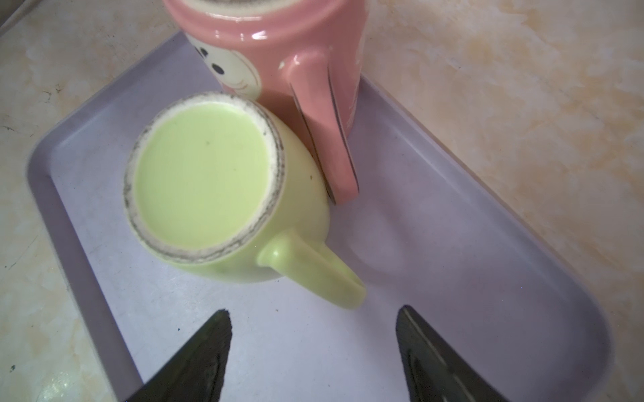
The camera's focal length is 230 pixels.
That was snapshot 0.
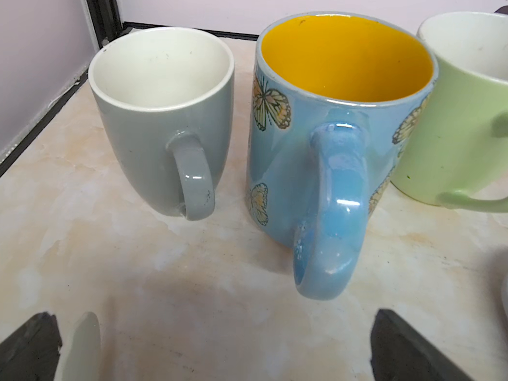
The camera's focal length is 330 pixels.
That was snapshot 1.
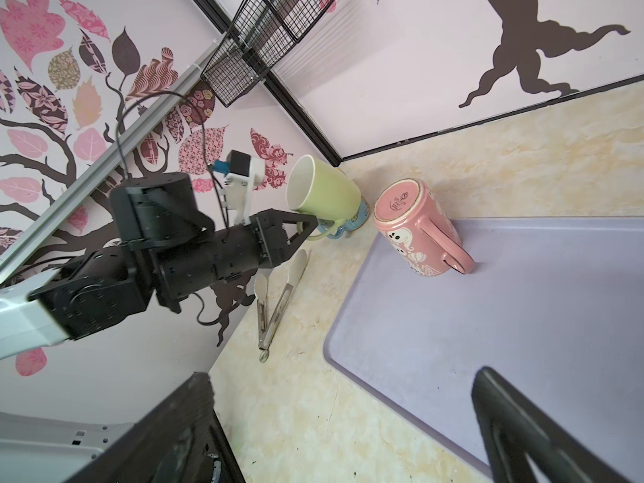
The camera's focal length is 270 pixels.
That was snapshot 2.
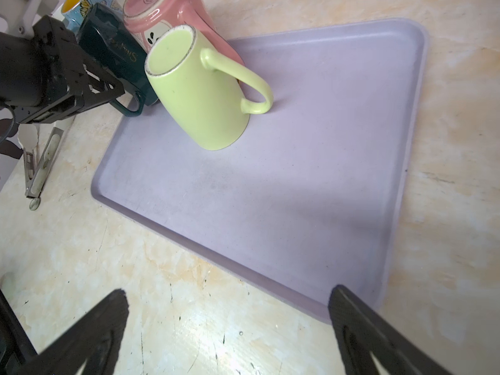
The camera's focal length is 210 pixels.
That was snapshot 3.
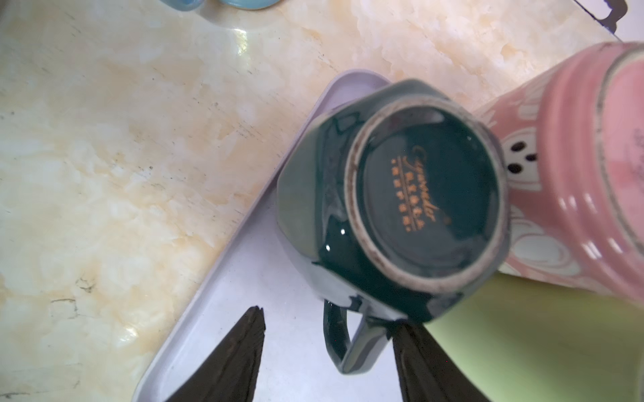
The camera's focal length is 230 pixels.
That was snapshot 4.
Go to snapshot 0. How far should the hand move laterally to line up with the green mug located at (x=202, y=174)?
Lining my fingers up with the green mug located at (x=202, y=174) takes a sideways move of 39 mm to the left.

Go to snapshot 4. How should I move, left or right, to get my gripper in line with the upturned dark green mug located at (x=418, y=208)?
Relative to the end effector, the upturned dark green mug located at (x=418, y=208) falls on the right.

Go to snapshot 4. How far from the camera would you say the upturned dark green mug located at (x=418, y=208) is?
The estimated depth of the upturned dark green mug located at (x=418, y=208) from the camera is 57 mm.

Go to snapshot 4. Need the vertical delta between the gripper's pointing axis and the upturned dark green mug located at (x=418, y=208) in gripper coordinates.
The up/down move of the end effector in its own frame that lines it up with the upturned dark green mug located at (x=418, y=208) is 59 mm up.

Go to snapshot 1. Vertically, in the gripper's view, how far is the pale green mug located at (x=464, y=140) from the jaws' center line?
Looking through the wrist camera, the vertical separation between the gripper's forward line and the pale green mug located at (x=464, y=140) is 10 mm up.

